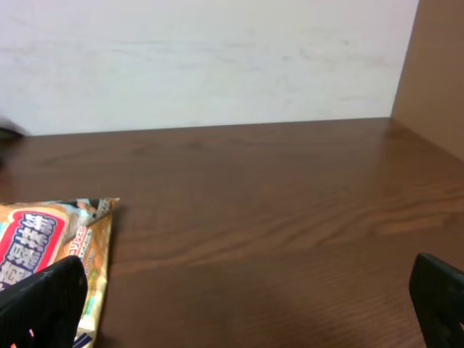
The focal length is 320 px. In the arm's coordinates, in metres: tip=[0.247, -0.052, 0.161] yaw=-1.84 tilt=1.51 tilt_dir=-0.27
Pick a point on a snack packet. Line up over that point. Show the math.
Snack packet: pixel (34, 233)
Spot straight below the gripper: below the picture
Gap right in the picture ≈ -0.161 m
Gap up in the picture ≈ 0.127 m
Picture right, in the arm's axes = (cos(yaw), sin(yaw)) = (cos(-1.84), sin(-1.84)) = (-0.266, -0.964)
Picture up, in the arm's axes = (-sin(yaw), cos(yaw)) = (0.964, -0.266)
Move = gap right × picture right + gap up × picture up = -0.161 × (-0.266, -0.964) + 0.127 × (0.964, -0.266) = (0.165, 0.121) m
New position = tip + move = (0.247, -0.052) + (0.165, 0.121) = (0.412, 0.069) m
Distance to move = √(0.165² + 0.121²) = 0.205 m
Lined up before the move (within 0.02 m)? 0.205 ≥ 0.02, so no
